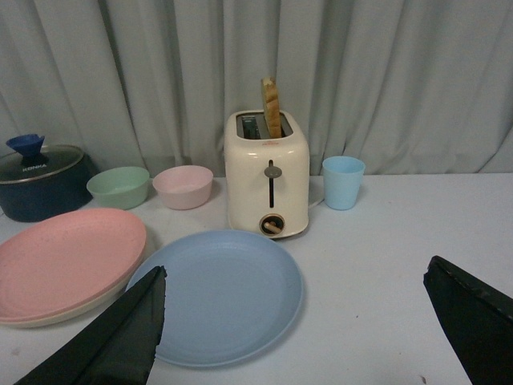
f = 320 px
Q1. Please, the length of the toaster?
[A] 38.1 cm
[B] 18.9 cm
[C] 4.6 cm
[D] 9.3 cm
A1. B

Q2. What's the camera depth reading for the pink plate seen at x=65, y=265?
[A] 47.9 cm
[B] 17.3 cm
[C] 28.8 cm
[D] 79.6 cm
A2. A

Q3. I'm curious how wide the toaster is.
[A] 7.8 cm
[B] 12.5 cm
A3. B

